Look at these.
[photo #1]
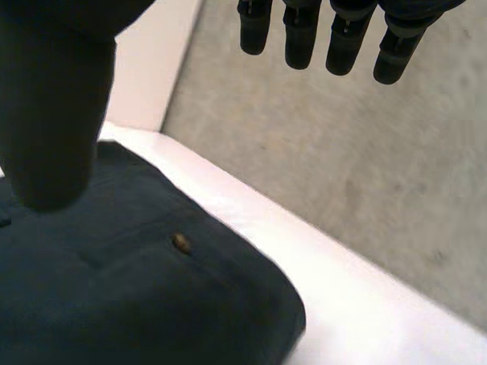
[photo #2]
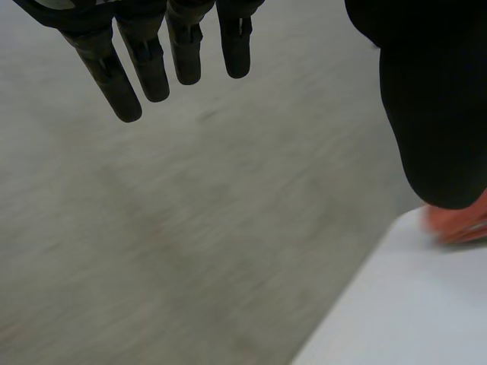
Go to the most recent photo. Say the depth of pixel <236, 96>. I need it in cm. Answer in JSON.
{"estimate_cm": 81.7}
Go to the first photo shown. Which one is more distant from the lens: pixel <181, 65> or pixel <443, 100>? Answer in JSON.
{"estimate": "pixel <181, 65>"}
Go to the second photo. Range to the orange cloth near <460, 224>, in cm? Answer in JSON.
{"estimate_cm": 54.4}
